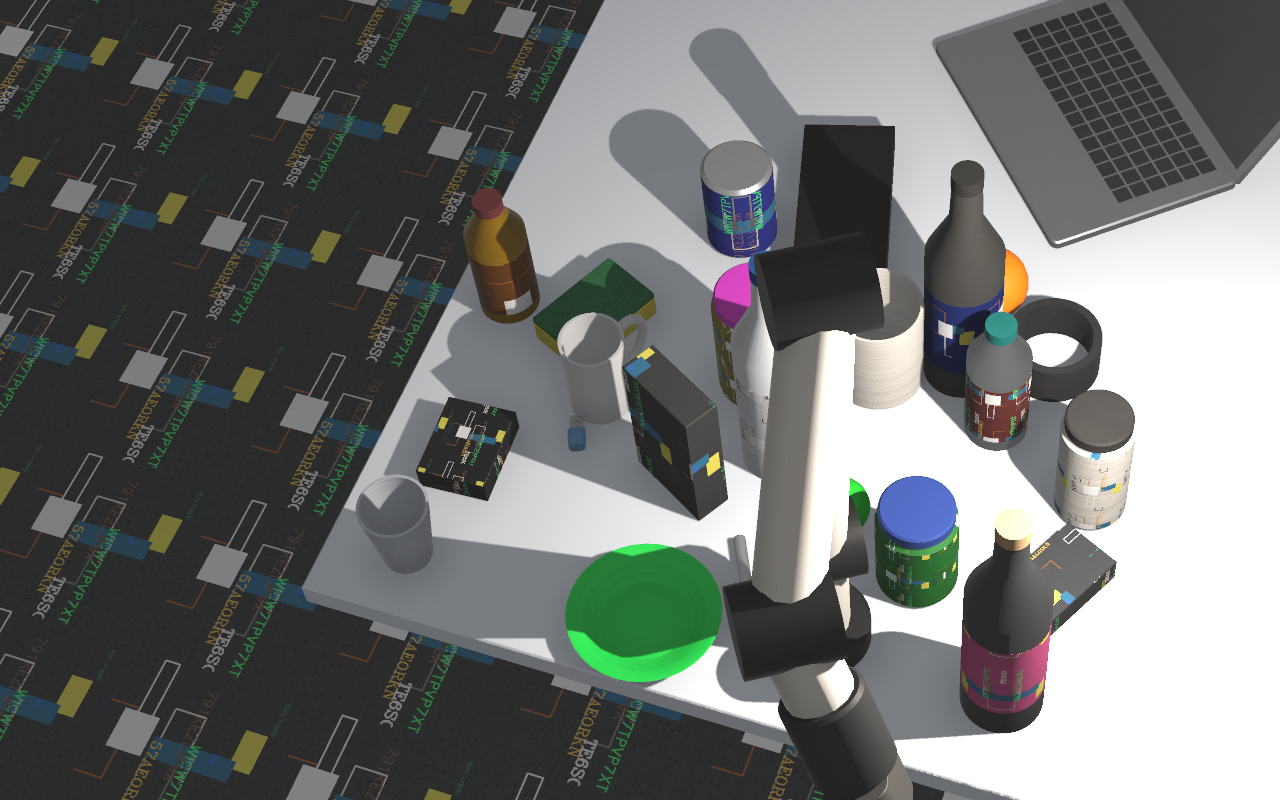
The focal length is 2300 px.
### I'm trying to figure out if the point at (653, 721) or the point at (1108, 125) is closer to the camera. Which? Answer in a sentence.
It looks like the point at (1108, 125) is nearer.

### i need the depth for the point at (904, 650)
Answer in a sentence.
It's roughly 2.13 m from the lens.

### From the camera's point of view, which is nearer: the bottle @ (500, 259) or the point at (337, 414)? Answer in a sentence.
The nearer one is the bottle @ (500, 259).

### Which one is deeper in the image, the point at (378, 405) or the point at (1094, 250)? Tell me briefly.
The point at (378, 405).

